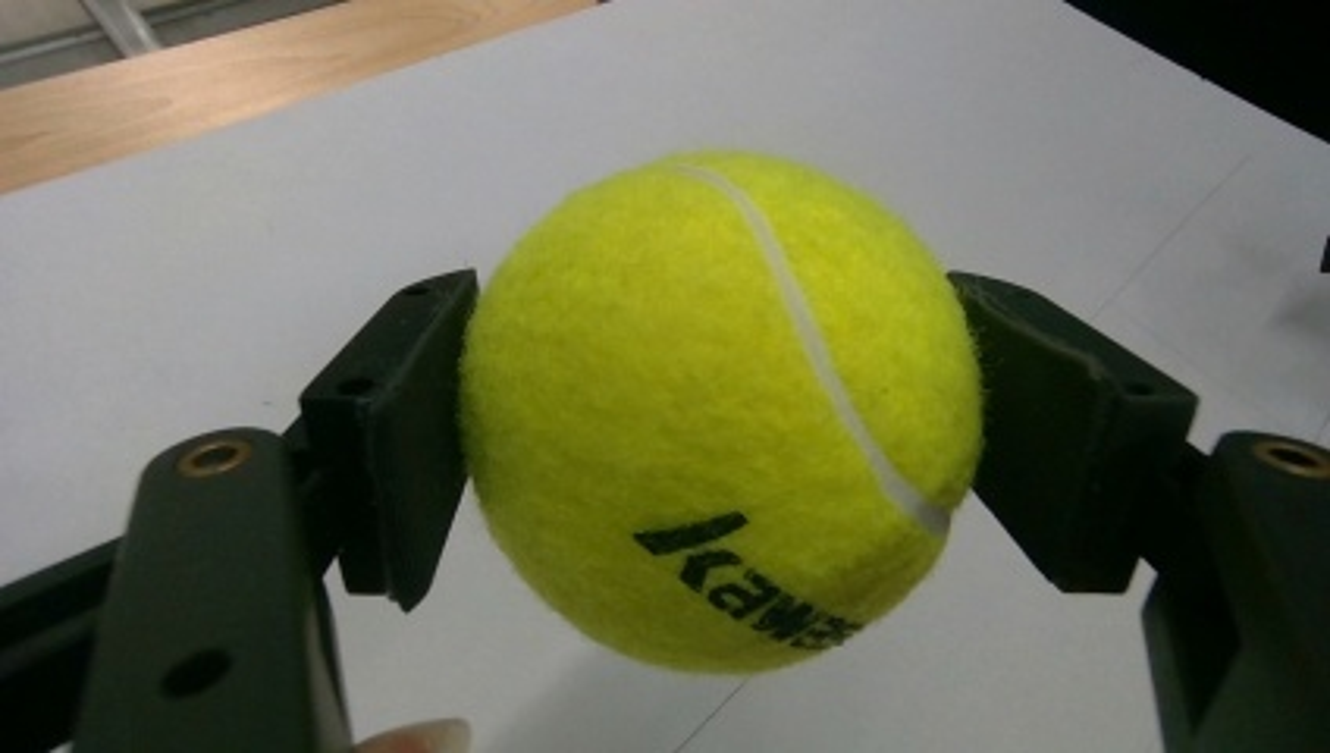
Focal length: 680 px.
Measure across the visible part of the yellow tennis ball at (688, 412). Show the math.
Actual size ≈ 6.7 cm
Endpoints: (462, 412), (980, 412)
Apparent size = 980 - 462 = 518 px
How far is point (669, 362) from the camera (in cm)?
7.3
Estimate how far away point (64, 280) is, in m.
0.237
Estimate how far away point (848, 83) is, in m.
0.373
